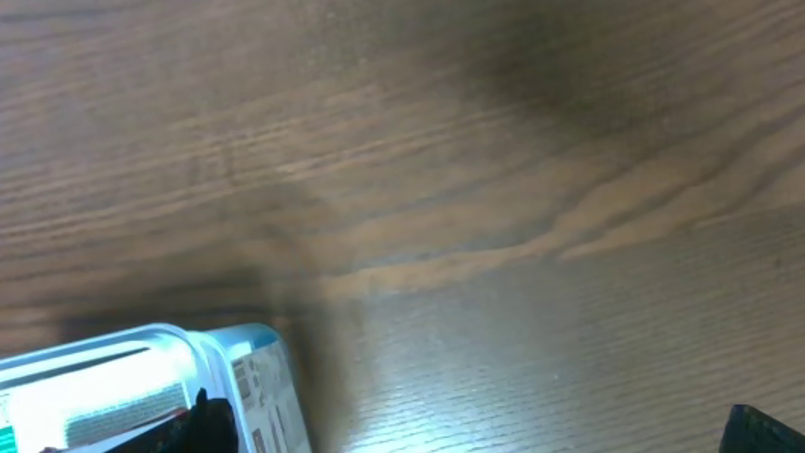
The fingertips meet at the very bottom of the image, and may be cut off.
Camera view: the container seen at <82, 388> left or right of the gripper?
Options: right | left
Answer: left
What is the depth gap between the gripper fingertips and the container seen at <82, 388>, along the approach direction only?
Options: 6 inches | 4 inches
Answer: 4 inches
